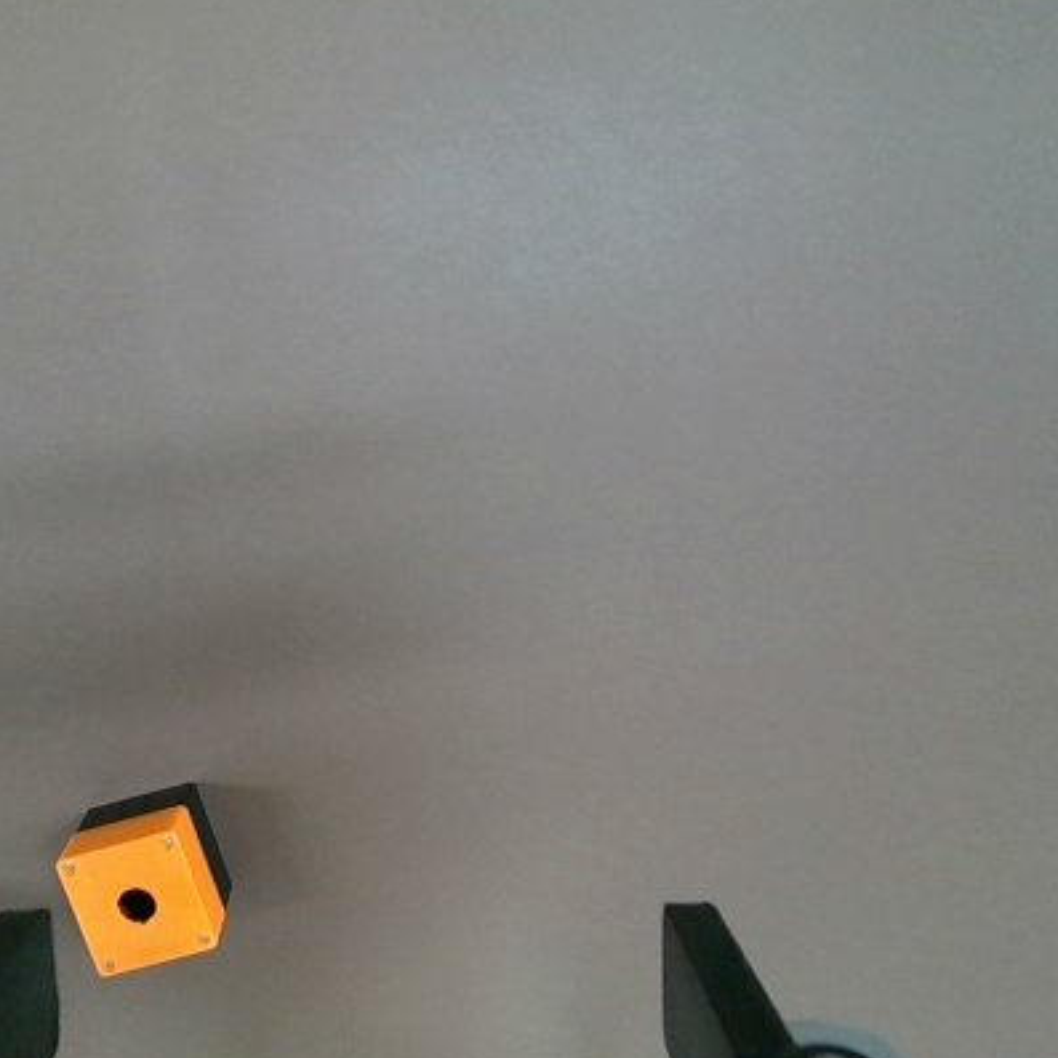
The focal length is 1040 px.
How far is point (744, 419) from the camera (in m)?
0.591
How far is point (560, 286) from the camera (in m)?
0.572
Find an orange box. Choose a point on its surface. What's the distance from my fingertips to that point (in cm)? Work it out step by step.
Where the fingertips would meet: pixel (359, 920), depth ≈ 16.4 cm
Orange box: pixel (145, 880), depth ≈ 58.1 cm
Forward = object depth - fingertip depth = 58.1 - 16.4 = 41.7 cm
Right of the fingertips ≈ -14.9 cm
Down from the fingertips ≈ 13.0 cm
Straight-line distance = √(forward² + right² + down²) = √(41.7² + (-14.9)² + 13.0²) = 46.2 cm
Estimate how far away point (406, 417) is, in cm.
58.6
